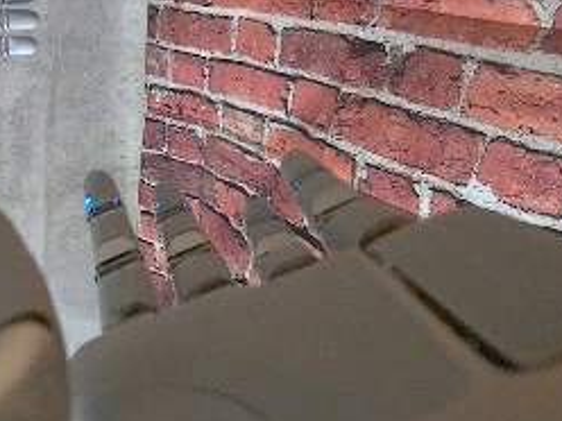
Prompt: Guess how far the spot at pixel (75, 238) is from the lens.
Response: The spot at pixel (75, 238) sits about 1.112 metres away.

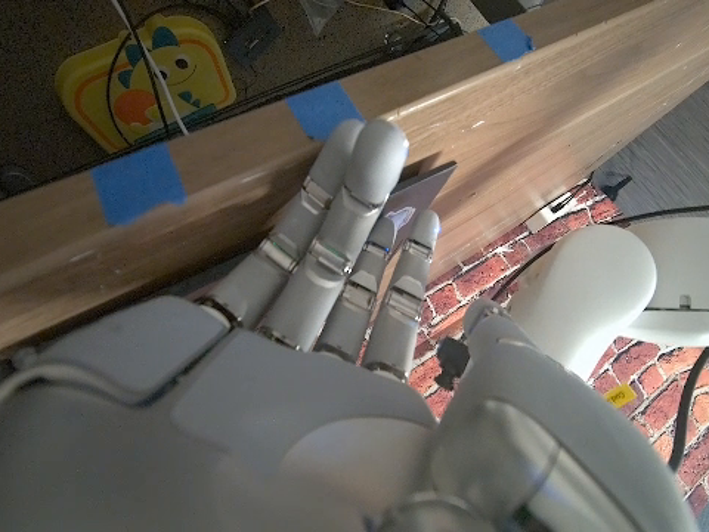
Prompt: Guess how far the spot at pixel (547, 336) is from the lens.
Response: The spot at pixel (547, 336) sits about 0.238 metres away.

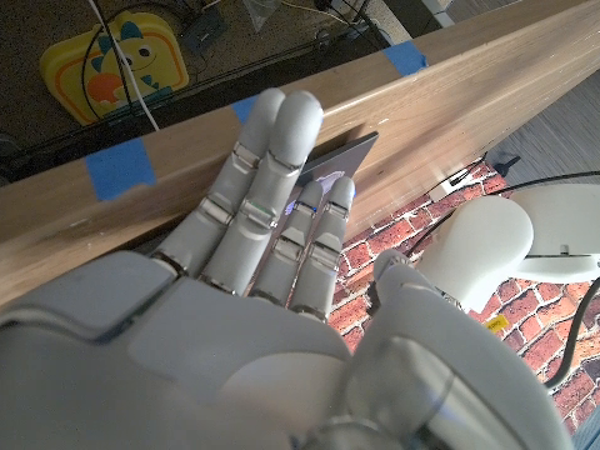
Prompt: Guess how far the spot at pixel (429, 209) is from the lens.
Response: The spot at pixel (429, 209) sits about 1.089 metres away.

